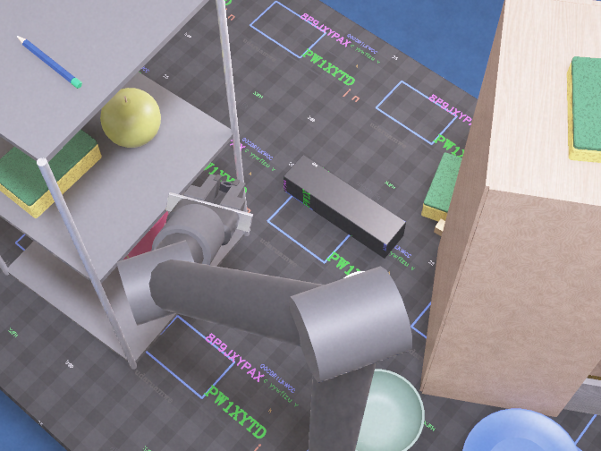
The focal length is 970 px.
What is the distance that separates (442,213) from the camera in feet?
4.732

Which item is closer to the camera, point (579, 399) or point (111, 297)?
point (579, 399)

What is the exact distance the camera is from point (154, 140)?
1.213 meters

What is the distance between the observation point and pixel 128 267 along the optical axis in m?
0.882

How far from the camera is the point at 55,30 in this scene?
957 millimetres

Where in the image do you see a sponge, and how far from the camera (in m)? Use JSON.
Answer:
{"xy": [29, 179], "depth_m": 1.145}

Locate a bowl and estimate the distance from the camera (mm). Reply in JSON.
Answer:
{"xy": [391, 414], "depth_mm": 1323}

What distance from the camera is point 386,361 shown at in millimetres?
1364

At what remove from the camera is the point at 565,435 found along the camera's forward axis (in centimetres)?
129.2

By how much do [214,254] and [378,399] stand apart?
450 mm

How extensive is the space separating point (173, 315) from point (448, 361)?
0.407 meters

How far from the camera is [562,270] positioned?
3.140 feet

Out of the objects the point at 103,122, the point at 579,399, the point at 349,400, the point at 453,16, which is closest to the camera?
the point at 349,400

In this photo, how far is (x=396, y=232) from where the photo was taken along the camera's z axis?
4.625 ft

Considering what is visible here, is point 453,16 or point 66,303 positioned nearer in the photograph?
point 66,303

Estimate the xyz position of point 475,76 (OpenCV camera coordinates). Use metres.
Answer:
(0.454, -0.387, 2.527)

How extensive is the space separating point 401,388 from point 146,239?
0.404m

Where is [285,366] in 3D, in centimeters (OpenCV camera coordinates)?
(-2.1, 19.8, 136.0)

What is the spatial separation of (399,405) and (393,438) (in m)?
0.046
